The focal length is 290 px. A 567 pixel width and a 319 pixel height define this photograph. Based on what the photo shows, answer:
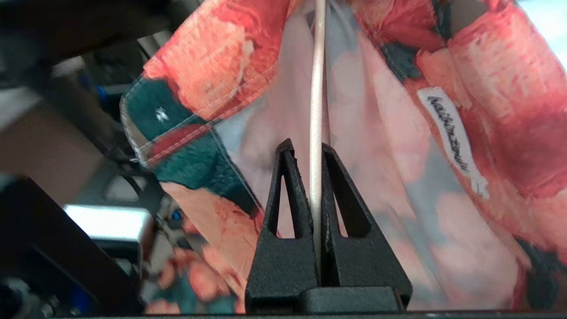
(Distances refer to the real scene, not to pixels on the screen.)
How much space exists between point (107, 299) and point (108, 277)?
27 mm

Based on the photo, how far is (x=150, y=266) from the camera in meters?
0.461

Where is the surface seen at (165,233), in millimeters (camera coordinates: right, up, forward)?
(-214, -131, 511)

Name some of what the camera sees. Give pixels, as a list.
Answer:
- slim cream-white hanger (316, 102)
- floral coral-and-green cloth shirt (212, 84)

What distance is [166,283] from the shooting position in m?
0.414

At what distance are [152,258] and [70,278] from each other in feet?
0.600

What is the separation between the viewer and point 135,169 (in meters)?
0.550

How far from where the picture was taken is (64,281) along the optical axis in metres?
0.296

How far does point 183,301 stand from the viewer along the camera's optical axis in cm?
36.5

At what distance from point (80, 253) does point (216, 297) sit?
0.158 m

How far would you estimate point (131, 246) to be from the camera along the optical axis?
43.1 cm

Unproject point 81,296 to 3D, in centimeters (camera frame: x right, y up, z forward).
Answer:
(-23.4, -15.7, 32.6)

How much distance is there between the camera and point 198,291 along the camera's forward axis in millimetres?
364

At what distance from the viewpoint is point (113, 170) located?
1.780 feet
